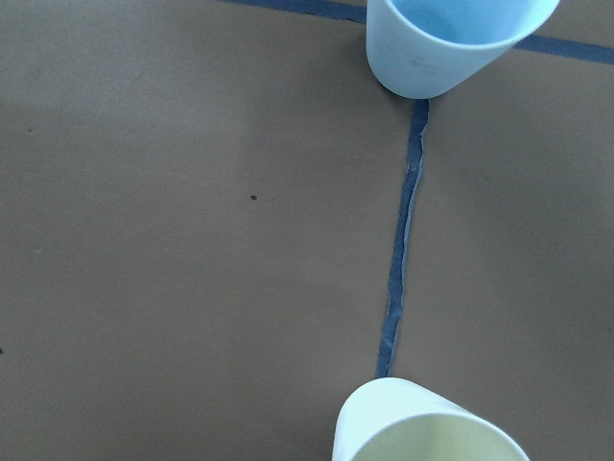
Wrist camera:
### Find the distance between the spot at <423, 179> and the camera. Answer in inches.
9.7 inches.

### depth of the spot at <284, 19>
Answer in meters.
Approximately 0.251 meters.

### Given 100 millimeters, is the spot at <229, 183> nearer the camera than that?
no

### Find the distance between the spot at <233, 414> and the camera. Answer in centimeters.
Maybe 23.7 centimeters.

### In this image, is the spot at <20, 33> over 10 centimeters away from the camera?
yes

